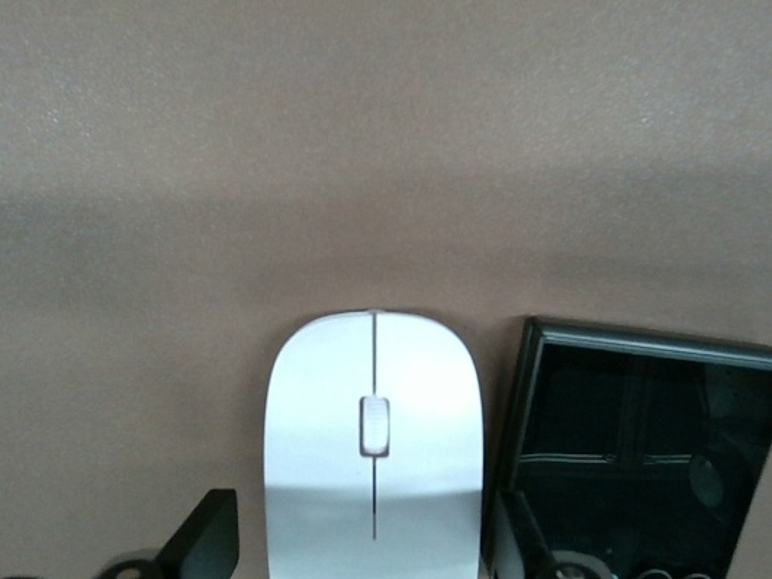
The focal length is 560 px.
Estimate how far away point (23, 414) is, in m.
0.157
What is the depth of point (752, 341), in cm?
16.1
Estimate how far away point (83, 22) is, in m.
0.134
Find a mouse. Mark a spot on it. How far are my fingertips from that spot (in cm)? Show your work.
Where the fingertips would meet: pixel (365, 532), depth ≈ 16.4 cm
Mouse: pixel (375, 408), depth ≈ 13.8 cm
Forward = object depth - fingertip depth = 13.8 - 16.4 = -2.6 cm
Right of the fingertips ≈ 0.4 cm
Down from the fingertips ≈ -4.0 cm
Straight-line distance = sqrt(forward^2 + right^2 + down^2) = sqrt((-2.6)^2 + 0.4^2 + (-4.0)^2) = 4.8 cm
